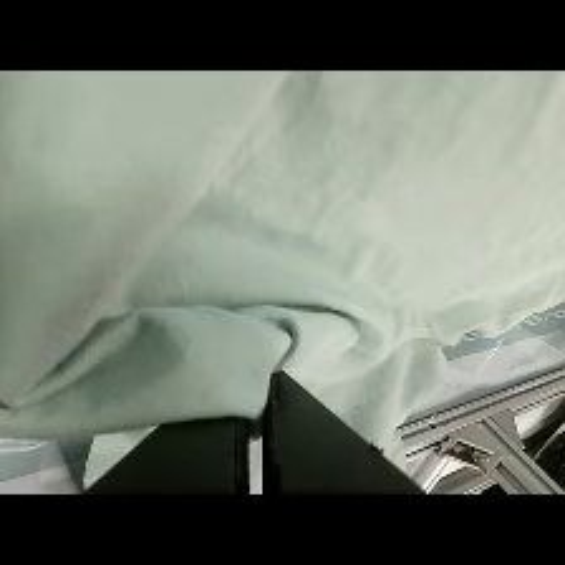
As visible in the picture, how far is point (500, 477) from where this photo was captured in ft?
1.302

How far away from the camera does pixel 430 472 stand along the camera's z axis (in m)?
0.401

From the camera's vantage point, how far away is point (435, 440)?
0.378 metres

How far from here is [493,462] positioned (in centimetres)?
39.7

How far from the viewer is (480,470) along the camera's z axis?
1.336ft

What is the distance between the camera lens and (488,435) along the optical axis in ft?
1.304
